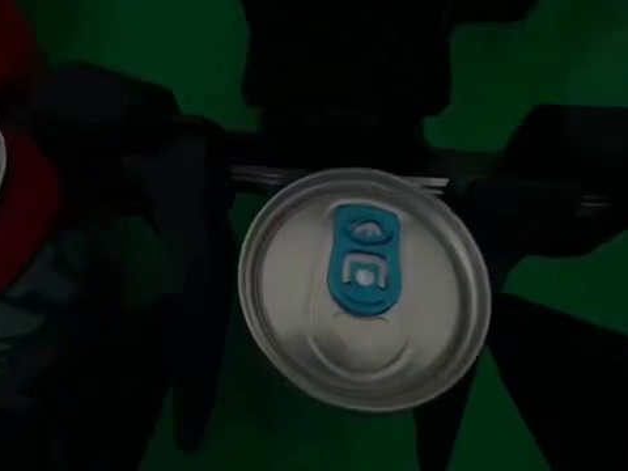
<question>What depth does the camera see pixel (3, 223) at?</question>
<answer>Roughly 0.10 m.</answer>
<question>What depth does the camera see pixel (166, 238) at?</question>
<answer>Roughly 0.11 m.</answer>
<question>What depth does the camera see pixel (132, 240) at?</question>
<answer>Roughly 0.22 m.</answer>
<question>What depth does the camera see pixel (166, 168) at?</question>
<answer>Roughly 0.11 m.</answer>
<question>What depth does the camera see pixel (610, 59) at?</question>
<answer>Roughly 0.34 m.</answer>
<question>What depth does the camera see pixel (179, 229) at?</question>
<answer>Roughly 0.11 m.</answer>
